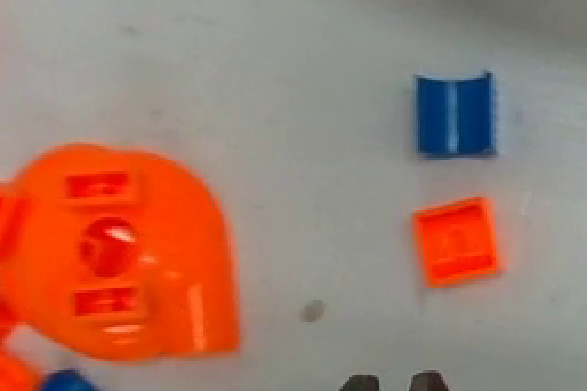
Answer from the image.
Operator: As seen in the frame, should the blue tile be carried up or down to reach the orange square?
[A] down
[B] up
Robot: A
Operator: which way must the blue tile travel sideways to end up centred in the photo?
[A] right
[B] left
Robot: B
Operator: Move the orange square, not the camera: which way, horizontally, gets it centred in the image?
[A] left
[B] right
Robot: A
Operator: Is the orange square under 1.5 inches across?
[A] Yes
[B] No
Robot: A
